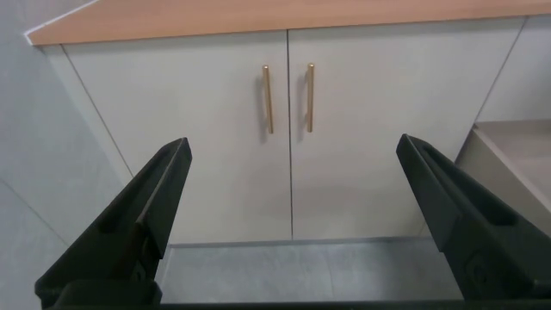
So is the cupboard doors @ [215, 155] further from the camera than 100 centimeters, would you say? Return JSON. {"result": false}
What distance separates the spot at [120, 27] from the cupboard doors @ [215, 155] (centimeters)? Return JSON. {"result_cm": 31.7}
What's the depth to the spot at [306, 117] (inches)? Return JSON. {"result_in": 22.7}
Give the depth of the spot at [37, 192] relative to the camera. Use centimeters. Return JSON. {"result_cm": 48.2}
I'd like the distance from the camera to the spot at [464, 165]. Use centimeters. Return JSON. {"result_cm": 66.0}
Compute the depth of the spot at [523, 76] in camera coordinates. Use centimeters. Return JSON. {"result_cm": 55.0}
